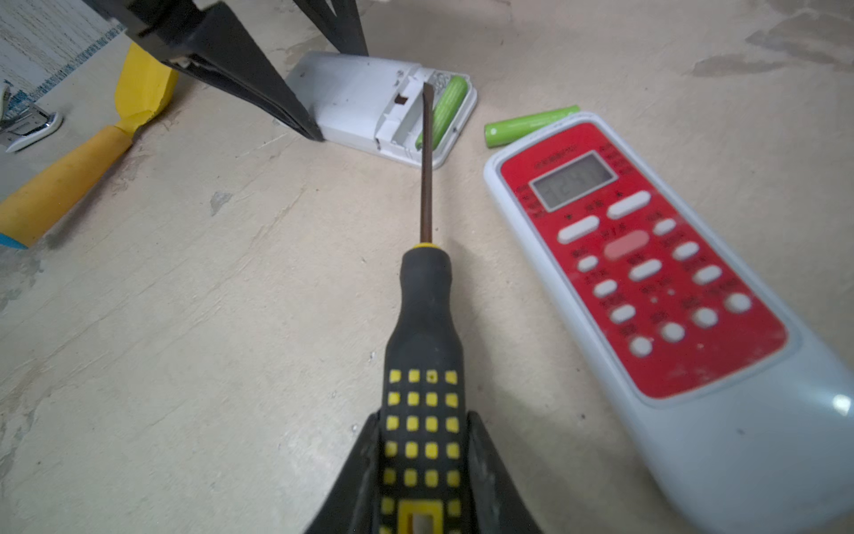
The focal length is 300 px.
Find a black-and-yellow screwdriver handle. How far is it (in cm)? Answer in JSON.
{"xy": [422, 495], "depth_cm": 6.5}
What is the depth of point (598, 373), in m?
0.09
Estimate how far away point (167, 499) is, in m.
0.12
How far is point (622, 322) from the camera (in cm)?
9.2
